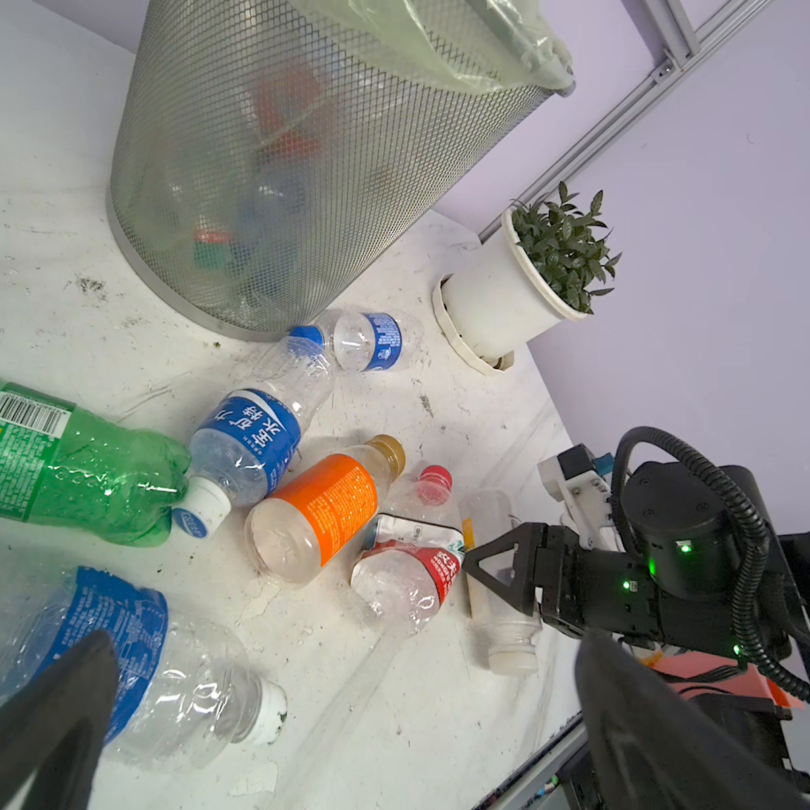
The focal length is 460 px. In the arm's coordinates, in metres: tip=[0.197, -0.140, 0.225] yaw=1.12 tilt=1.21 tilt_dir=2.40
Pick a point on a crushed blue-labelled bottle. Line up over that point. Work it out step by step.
Crushed blue-labelled bottle: pixel (135, 659)
Spot straight below the gripper: (92, 727)
Error right in the picture ≈ -0.002 m
Error up in the picture ≈ 0.021 m
Picture right, in the arm's axes = (cos(yaw), sin(yaw)) = (cos(1.12), sin(1.12)) = (0.436, 0.900)
Picture up, in the arm's axes = (-sin(yaw), cos(yaw)) = (-0.900, 0.436)
Move = error right · picture right + error up · picture up = -0.002 · (0.436, 0.900) + 0.021 · (-0.900, 0.436) = (-0.020, 0.007) m
Target = tip + move = (0.197, -0.140) + (-0.020, 0.007) = (0.177, -0.133) m
Length of the move = √((-0.020)² + 0.007²) = 0.021 m
Already lined up (within 0.02 m)? 0.021 ≥ 0.02, so no
